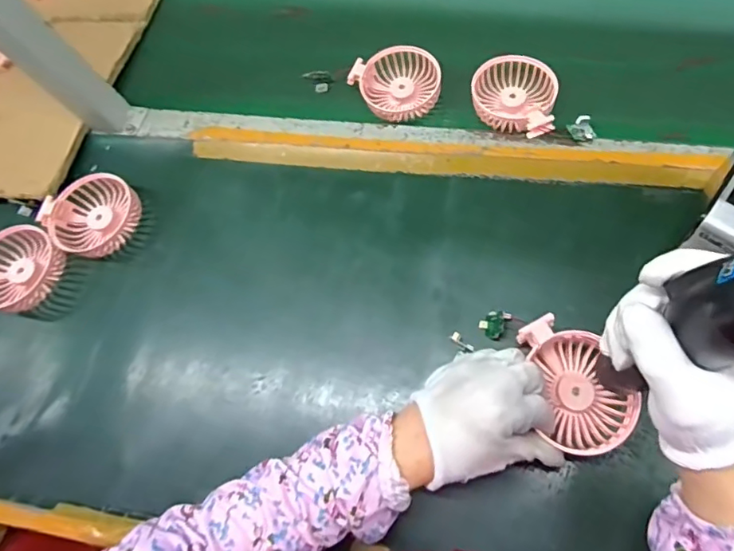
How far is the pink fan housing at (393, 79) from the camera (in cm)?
59.3
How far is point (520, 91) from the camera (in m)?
0.544
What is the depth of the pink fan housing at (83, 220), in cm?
56.6
